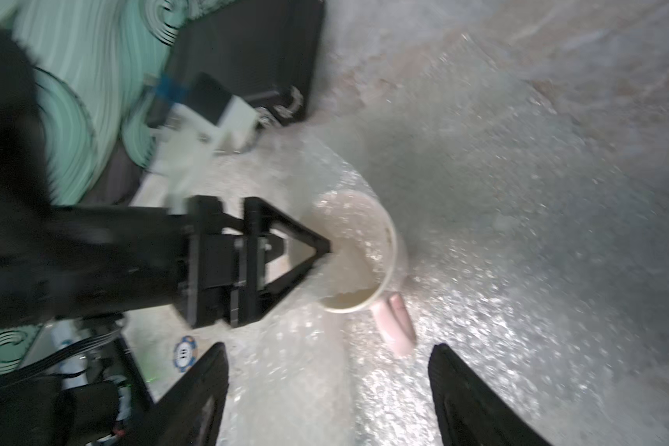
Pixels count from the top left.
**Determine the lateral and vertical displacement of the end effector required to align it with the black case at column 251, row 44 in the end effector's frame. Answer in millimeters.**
109 mm to the left, then 118 mm up

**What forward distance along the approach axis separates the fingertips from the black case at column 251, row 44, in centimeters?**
37.5 cm

